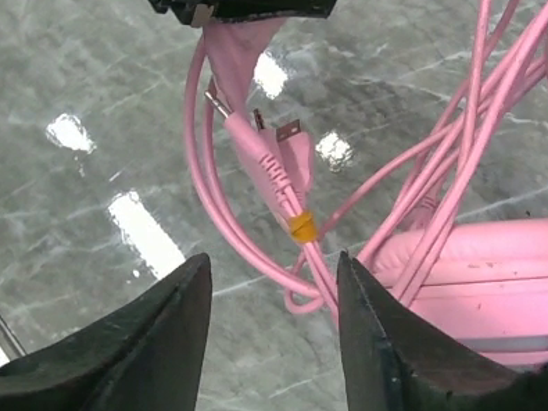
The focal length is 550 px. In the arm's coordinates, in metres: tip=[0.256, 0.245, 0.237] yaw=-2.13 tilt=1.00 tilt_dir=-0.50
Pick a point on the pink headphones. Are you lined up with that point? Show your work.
Pink headphones: pixel (525, 290)
Going straight down, the gripper lands at: (320, 263)
Error right in the image ≈ 0.075 m
Error up in the image ≈ -0.009 m
Image right, in the arm's axes = (cos(yaw), sin(yaw)) = (cos(-2.13), sin(-2.13)) = (-0.531, -0.848)
Image up, in the arm's axes = (-sin(yaw), cos(yaw)) = (0.848, -0.531)
Move = error right × image right + error up × image up = 0.075 × (-0.531, -0.848) + (-0.009) × (0.848, -0.531) = (-0.047, -0.059) m
New position = tip + move = (0.256, 0.245) + (-0.047, -0.059) = (0.209, 0.186) m
Distance to move = √((-0.047)² + (-0.059)²) = 0.075 m
Lined up (within 0.02 m)? 0.075 ≥ 0.02, so no
